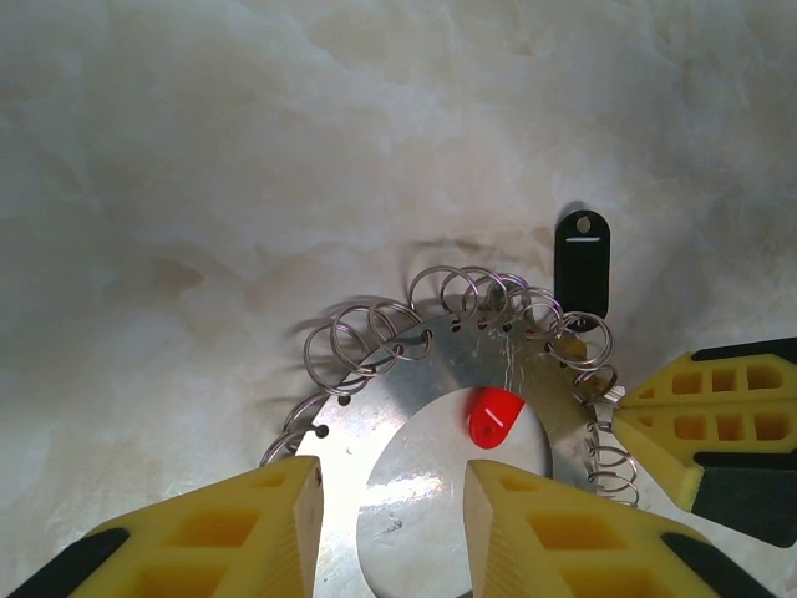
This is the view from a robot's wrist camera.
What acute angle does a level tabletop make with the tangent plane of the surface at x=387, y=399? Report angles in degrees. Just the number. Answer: 3
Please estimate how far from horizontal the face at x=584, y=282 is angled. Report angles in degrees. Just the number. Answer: 11
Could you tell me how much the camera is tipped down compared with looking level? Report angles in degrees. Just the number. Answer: 61
